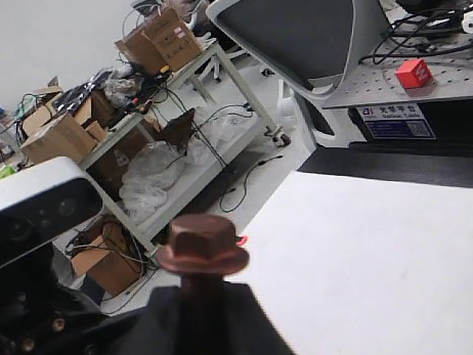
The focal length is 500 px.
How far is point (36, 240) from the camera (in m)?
0.224
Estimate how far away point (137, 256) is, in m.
2.234
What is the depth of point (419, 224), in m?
0.590
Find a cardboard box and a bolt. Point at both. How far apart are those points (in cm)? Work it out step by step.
Cardboard box: at (61, 137), depth ≈ 200.9 cm
Bolt: at (202, 253), depth ≈ 10.0 cm
Offset across the image ≈ 56.7 cm
Depth offset = 200.9 - 10.0 = 190.9 cm
Distance = √(offset across the image² + depth offset²) = √(56.7² + 190.9²) = 199.1 cm
